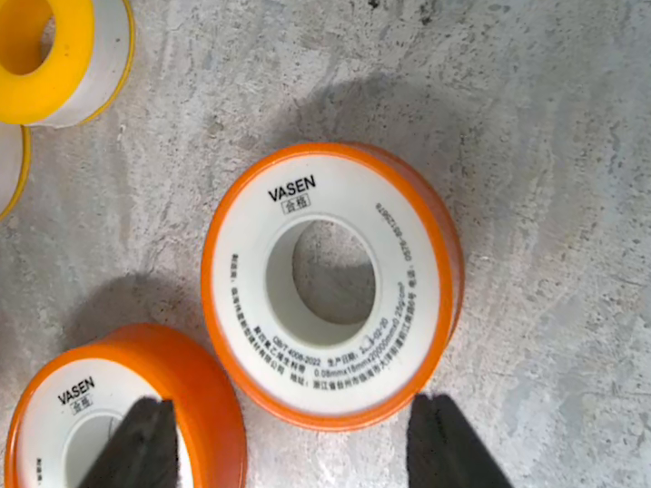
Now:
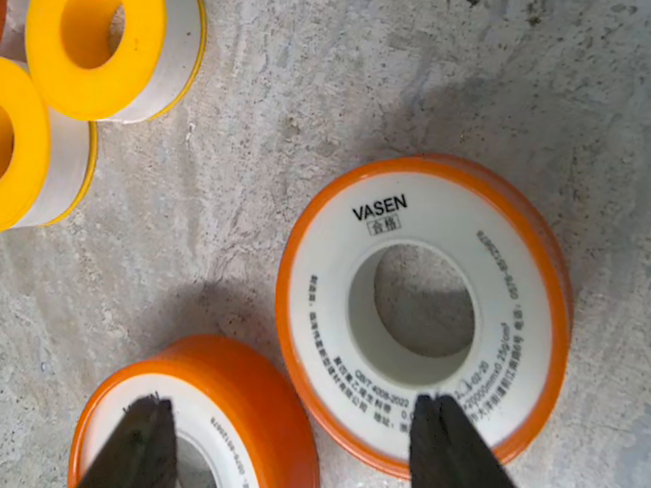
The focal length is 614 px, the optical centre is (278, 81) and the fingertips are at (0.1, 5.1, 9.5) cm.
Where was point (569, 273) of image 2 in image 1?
[460, 240]
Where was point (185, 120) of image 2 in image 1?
[116, 122]
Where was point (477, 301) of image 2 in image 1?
[377, 264]
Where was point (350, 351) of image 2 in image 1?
[268, 320]
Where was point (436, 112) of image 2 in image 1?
[344, 104]
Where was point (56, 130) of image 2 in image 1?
out of view
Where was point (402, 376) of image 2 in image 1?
[315, 339]
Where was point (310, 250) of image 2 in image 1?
[230, 231]
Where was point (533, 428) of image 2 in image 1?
[425, 374]
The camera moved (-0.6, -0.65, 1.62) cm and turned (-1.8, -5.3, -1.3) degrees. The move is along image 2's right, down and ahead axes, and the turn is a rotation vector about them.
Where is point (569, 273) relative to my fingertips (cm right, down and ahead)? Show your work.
In image 1: (460, 240)
Lens distortion: small
Without the rotation = (460, 240) rotated by (1.8, 5.3, 1.3) degrees = (518, 229)
Shift in x = 518 - 569 = -51 px
Pixels from centre = 518 - 278 = 240 px
Depth = (focal length * move right - pixels from centre * move ahead) / shift = (614 * (-0.6) - 240 * 1.62) / (-51) = (-368.4 - 388.8) / (-51) = -757.2 / (-51) = 14.8 cm
Right of the camera ~ 7.0 cm
Down from the camera ~ 4.3 cm
Offset = (right, down, depth) - fingertips = (7.0, 4.3, 14.8) - (0.1, 5.1, 9.5) = (6.9, -0.8, 5.3) cm
Would the fingertips close on that exact spot? no
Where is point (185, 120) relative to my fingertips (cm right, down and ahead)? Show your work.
In image 1: (116, 122)
Lens distortion: small
Without the rotation = (116, 122) rotated by (1.8, 5.3, 1.3) degrees = (175, 99)
Shift in y = 99 - 120 = -21 px
Pixels from centre = 99 - 81 = 18 px
Depth = (focal length * move down - pixels from centre * move ahead) / shift = (614 * (-0.65) - 18 * 1.62) / (-21) = (-399.1 - 29.16) / (-21) = -428.26 / (-21) = 20.4 cm
Right of the camera = (x - centre x) * depth / focal length = (185 - 278) * 20.4 / 614 = -3.1 cm
Down from the camera = (y - centre y) * depth / focal length = (120 - 81) * 20.4 / 614 = 1.3 cm
Offset = (right, down, depth) - fingertips = (-3.1, 1.3, 20.4) - (0.1, 5.1, 9.5) = (-3.2, -3.8, 10.9) cm
Would the fingertips close on that exact spot? no
